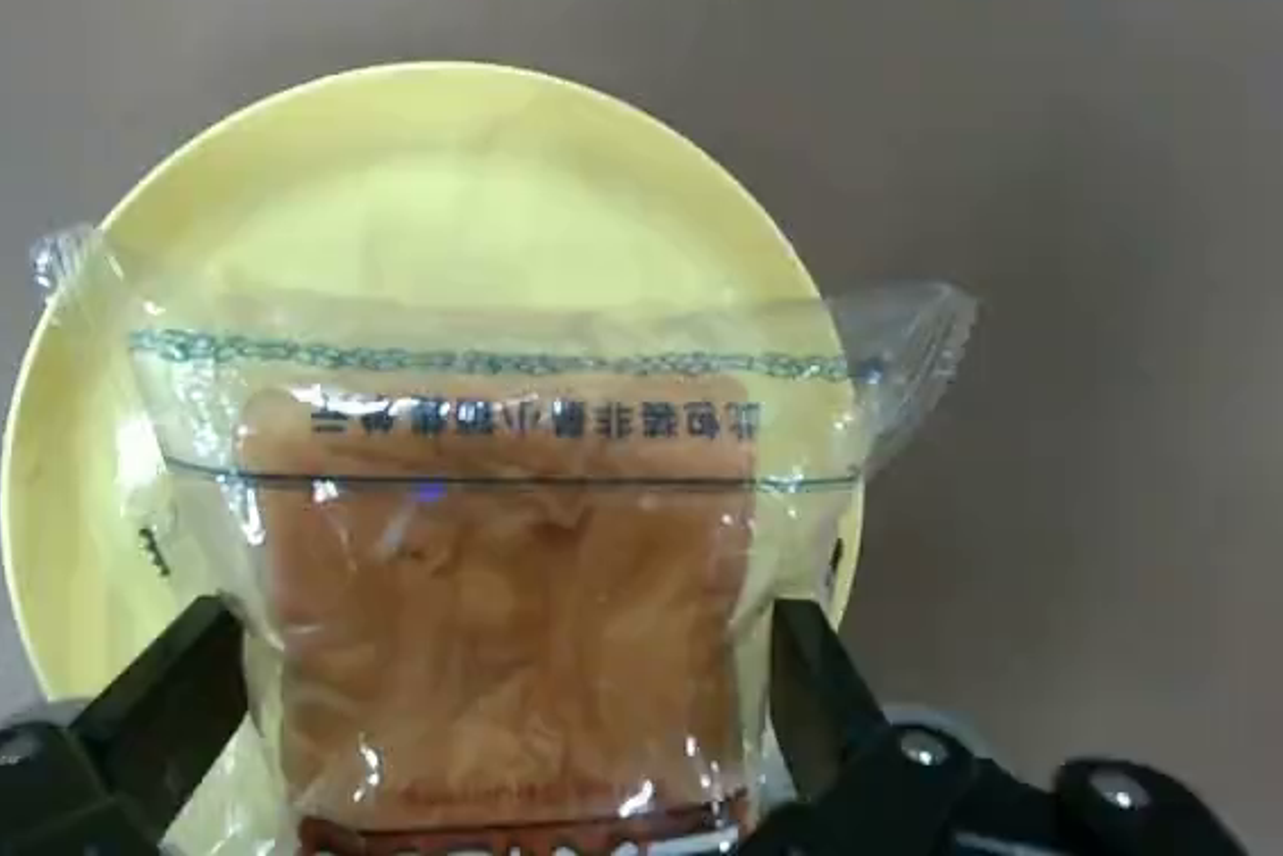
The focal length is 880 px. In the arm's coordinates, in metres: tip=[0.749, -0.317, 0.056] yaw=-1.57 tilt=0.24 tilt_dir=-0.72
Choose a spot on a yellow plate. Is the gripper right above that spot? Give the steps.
Yellow plate: pixel (421, 175)
Spot straight below the gripper: (513, 609)
Offset right in the image ≈ -0.017 m
Offset up in the image ≈ 0.087 m
Image right, in the arm's axes = (cos(yaw), sin(yaw)) = (cos(-1.57), sin(-1.57)) = (0.001, -1.000)
Image up, in the arm's axes = (-sin(yaw), cos(yaw)) = (1.000, 0.001)
Move = offset right × image right + offset up × image up = -0.017 × (0.001, -1.000) + 0.087 × (1.000, 0.001) = (0.087, 0.017) m
Goal = tip + move = (0.749, -0.317) + (0.087, 0.017) = (0.836, -0.300) m
Length of the move = √(0.087² + 0.017²) = 0.089 m
Lined up (within 0.02 m)? 0.089 ≥ 0.02, so no
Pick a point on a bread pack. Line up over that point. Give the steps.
Bread pack: pixel (502, 514)
Spot straight below the gripper: (513, 609)
Offset right in the image ≈ -0.004 m
Offset up in the image ≈ 0.020 m
Image right, in the arm's axes = (cos(yaw), sin(yaw)) = (cos(-1.57), sin(-1.57)) = (0.001, -1.000)
Image up, in the arm's axes = (-sin(yaw), cos(yaw)) = (1.000, 0.001)
Move = offset right × image right + offset up × image up = -0.004 × (0.001, -1.000) + 0.020 × (1.000, 0.001) = (0.020, 0.004) m
Goal = tip + move = (0.749, -0.317) + (0.020, 0.004) = (0.769, -0.313) m
Length of the move = √(0.020² + 0.004²) = 0.02040 m
Already lined up (within 0.02 m)? 0.02040 ≥ 0.02, so no
